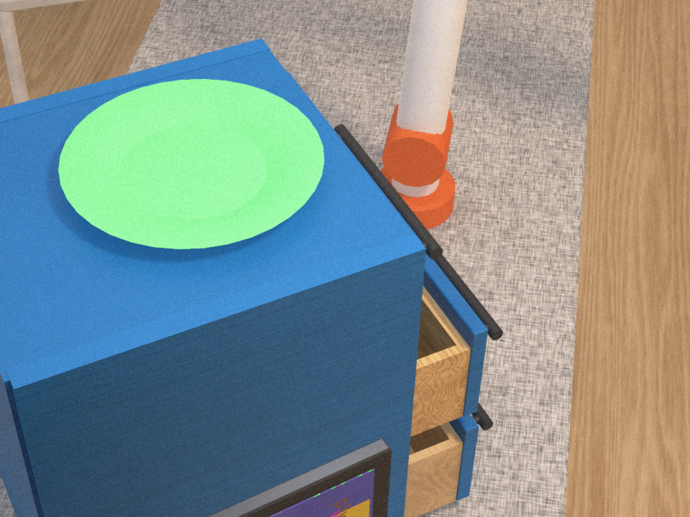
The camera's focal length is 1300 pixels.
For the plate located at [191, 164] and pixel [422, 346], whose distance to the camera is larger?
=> Pixel [422, 346] is the more distant one.
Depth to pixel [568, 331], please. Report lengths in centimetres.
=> Somewhere near 128.1 cm.
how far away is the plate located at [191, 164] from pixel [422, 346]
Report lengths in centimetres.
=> Straight line: 26.6 cm.
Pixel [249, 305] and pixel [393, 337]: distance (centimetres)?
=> 12.6 cm
